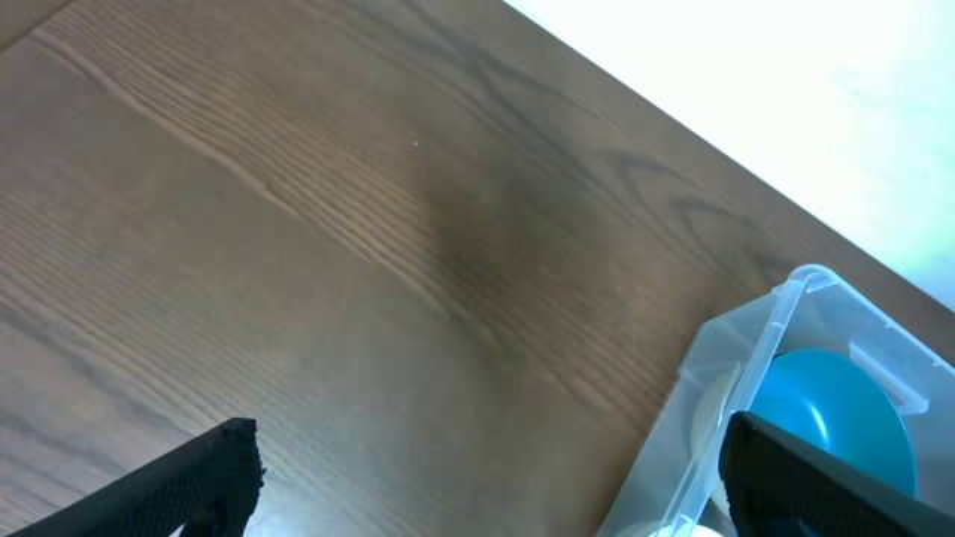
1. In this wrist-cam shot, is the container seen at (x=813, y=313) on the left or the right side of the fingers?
right
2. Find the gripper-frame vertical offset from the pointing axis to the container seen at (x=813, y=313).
down 14.1 cm
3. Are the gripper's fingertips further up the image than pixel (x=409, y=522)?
yes
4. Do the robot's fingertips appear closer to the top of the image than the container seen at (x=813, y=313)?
no
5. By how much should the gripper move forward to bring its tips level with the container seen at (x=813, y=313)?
~27.8 cm
